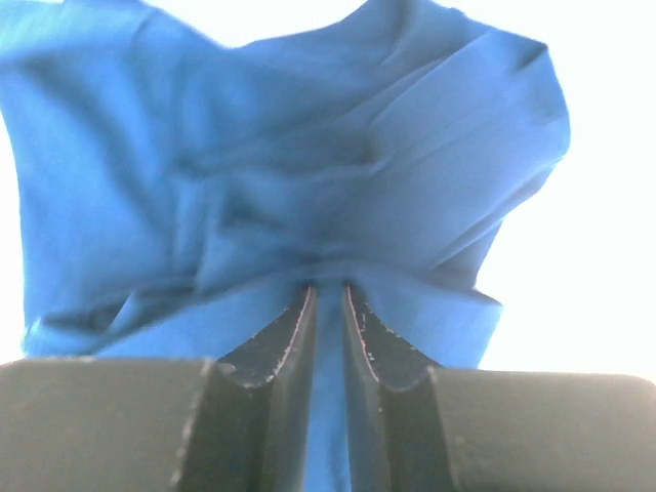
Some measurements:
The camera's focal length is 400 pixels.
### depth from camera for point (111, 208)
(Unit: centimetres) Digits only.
18.2

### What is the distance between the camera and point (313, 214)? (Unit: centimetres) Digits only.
15.9

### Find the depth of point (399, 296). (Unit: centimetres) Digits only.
16.0

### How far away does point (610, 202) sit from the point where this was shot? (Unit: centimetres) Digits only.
17.3

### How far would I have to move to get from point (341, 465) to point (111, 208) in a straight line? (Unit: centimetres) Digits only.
15.5

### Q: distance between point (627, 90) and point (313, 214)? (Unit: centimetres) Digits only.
14.0

